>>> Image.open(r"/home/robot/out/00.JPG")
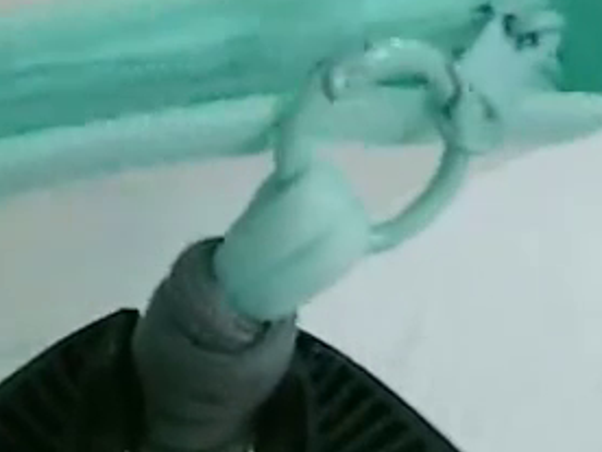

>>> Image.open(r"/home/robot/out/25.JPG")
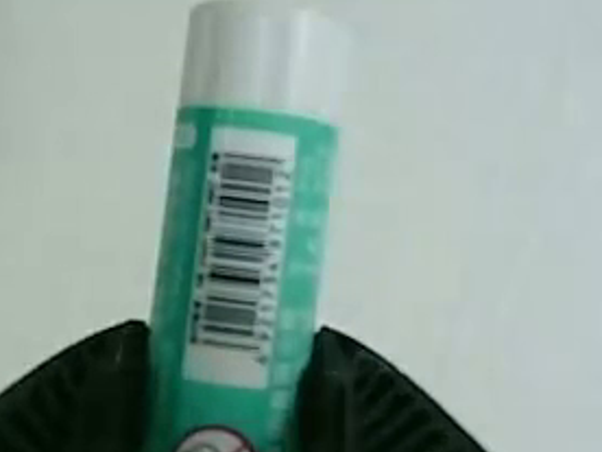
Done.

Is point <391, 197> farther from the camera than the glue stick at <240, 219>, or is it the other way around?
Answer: point <391, 197>
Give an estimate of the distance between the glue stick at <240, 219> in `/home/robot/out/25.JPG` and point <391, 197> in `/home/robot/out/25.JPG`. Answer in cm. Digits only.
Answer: 16.3
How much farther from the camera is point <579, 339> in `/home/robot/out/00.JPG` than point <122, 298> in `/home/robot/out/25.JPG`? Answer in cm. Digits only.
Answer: 9.9
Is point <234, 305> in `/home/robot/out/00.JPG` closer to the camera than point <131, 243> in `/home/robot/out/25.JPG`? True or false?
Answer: True.
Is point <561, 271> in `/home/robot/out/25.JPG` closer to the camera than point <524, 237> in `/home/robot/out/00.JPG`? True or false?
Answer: True.
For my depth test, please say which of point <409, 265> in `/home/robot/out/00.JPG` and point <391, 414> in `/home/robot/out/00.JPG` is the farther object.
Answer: point <409, 265> in `/home/robot/out/00.JPG`
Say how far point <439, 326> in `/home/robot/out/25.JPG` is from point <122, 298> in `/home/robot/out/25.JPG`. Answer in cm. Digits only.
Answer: 9.0
